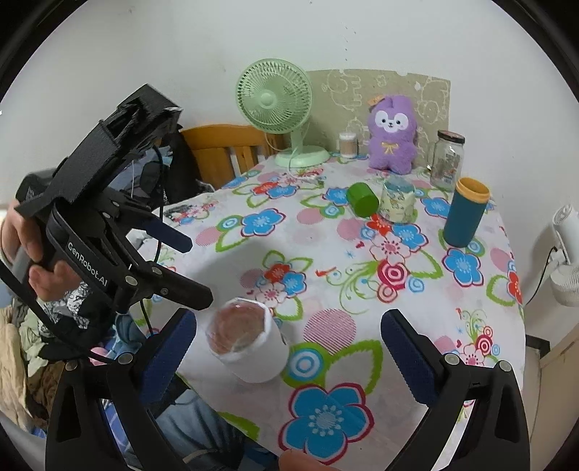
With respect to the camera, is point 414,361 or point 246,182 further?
point 246,182

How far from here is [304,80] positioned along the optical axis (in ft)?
1.38

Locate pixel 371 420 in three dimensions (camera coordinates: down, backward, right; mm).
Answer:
(163, -153, 78)

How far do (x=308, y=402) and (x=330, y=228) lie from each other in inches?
10.91

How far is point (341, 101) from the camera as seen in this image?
56.4 cm

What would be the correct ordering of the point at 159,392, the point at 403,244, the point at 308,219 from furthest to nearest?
1. the point at 308,219
2. the point at 403,244
3. the point at 159,392

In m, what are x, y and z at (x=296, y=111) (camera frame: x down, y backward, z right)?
(-0.339, -0.481, 0.021)

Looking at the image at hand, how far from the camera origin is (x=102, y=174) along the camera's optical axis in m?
0.09

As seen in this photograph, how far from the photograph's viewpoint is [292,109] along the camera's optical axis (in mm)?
475

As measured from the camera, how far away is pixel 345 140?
598mm

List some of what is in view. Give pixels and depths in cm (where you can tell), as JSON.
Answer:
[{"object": "purple plush toy", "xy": [393, 134], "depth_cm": 46.8}, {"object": "flowered tablecloth", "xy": [362, 290], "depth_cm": 27.3}, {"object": "white sleeve", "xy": [250, 344]}, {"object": "green fan", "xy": [279, 109], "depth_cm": 47.7}, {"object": "patterned cup", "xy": [398, 201], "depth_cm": 33.2}, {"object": "teal tumbler", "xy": [465, 214], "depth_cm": 25.5}]

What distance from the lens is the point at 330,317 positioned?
25.2 centimetres

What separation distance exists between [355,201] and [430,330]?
246mm

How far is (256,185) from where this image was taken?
0.56 metres

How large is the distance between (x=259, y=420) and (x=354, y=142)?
0.69m

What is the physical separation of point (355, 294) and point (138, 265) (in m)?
0.24

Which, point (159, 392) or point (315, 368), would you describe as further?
point (315, 368)

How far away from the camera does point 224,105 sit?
77.5cm
